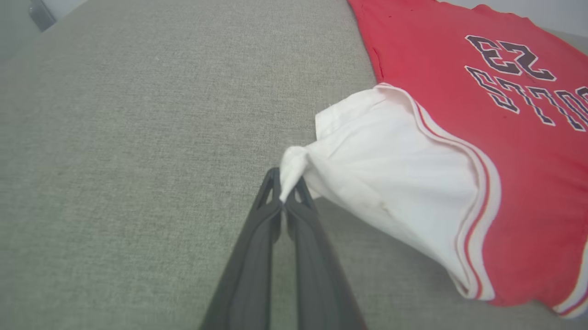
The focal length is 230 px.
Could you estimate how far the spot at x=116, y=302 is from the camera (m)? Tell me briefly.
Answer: The camera is 0.117 metres from the spot at x=116, y=302.
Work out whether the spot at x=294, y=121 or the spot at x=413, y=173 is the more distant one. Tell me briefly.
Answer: The spot at x=294, y=121 is the more distant one.
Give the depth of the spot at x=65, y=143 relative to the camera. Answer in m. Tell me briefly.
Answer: I'd estimate 0.160 metres.
